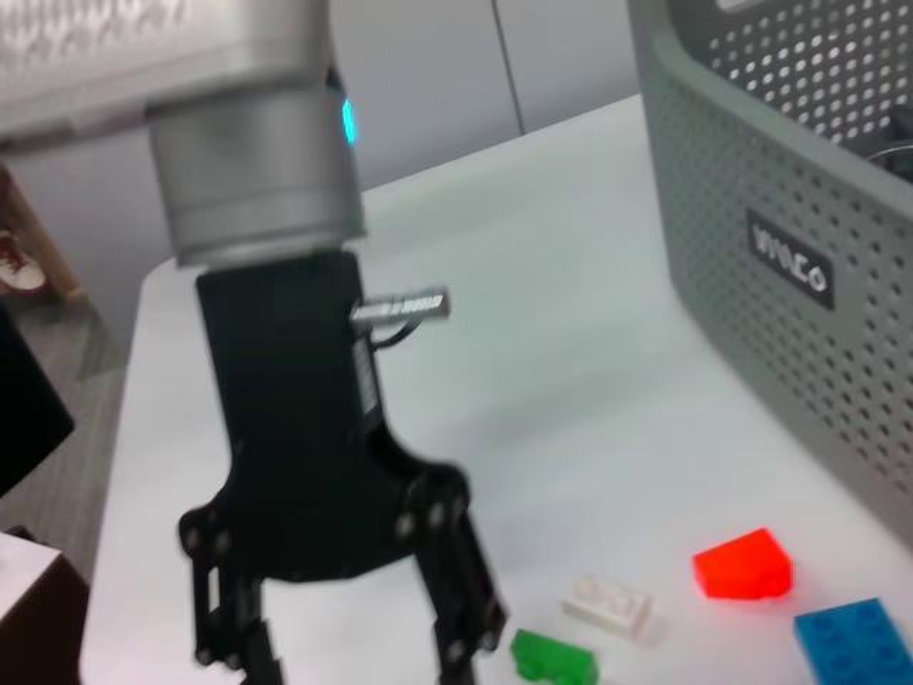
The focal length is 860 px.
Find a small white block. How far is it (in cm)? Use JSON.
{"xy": [594, 600], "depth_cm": 34.1}
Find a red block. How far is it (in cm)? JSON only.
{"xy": [749, 567], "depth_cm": 32.4}
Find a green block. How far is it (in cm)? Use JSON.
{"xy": [544, 660], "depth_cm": 32.1}
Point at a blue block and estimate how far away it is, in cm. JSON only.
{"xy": [850, 642], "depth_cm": 29.8}
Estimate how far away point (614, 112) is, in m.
0.68
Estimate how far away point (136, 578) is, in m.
0.42
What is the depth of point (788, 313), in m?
0.33
